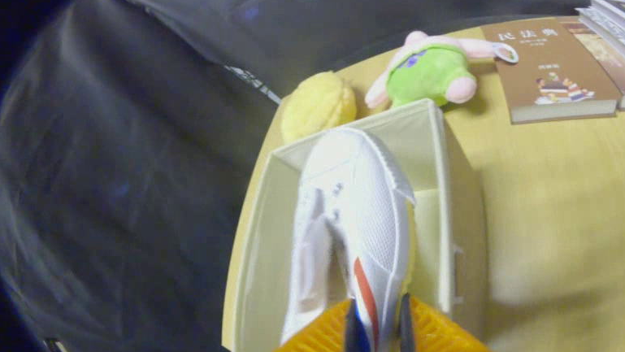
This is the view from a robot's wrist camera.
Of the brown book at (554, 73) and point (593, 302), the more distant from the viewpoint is the brown book at (554, 73).
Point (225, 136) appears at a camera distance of 82.4cm.
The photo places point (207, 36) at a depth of 71.2cm.
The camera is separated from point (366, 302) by 11.4cm.
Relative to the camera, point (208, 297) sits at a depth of 67.6cm.
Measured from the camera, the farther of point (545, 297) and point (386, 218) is point (545, 297).
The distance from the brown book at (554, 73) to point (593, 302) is 35.4cm.
